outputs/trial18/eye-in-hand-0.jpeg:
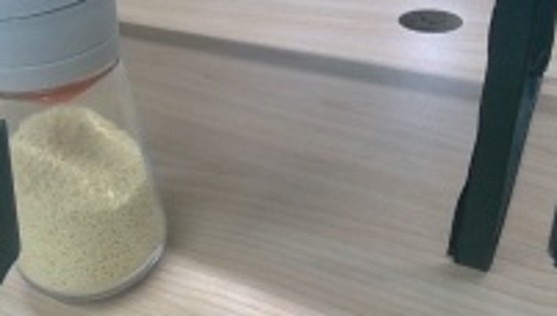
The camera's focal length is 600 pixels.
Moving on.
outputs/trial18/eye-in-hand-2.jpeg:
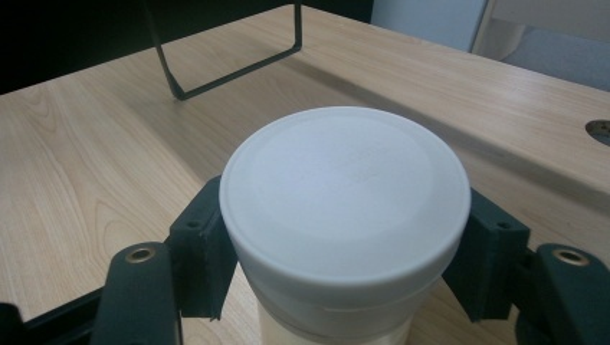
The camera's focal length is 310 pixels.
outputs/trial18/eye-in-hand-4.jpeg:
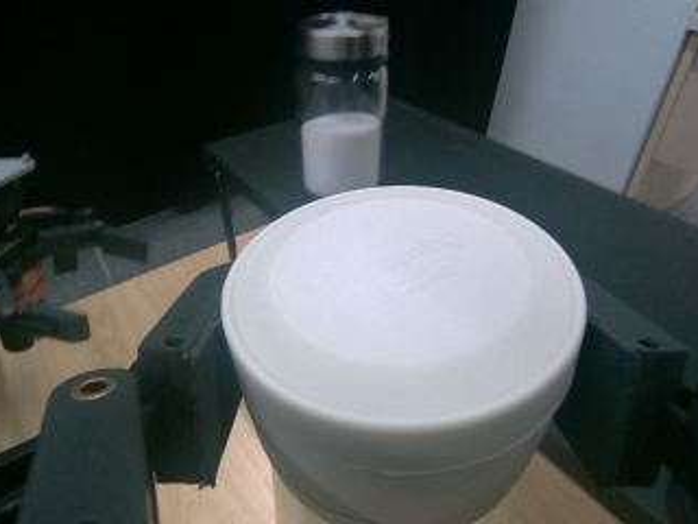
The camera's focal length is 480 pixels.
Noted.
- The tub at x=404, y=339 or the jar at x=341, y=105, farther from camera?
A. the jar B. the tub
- A
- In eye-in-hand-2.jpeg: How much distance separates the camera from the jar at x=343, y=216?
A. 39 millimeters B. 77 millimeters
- B
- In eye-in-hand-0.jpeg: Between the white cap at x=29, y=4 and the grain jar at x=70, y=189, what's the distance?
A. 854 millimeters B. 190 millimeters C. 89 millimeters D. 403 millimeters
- C
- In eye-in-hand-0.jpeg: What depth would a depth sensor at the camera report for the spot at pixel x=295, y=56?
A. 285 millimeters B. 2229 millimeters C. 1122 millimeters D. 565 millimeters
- D
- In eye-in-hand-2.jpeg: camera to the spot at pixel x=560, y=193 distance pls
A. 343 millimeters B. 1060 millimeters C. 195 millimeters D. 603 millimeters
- A
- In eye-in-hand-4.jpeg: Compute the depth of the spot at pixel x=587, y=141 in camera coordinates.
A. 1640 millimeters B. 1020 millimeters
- A
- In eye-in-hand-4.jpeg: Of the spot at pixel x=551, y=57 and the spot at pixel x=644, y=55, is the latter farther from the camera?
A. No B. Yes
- A
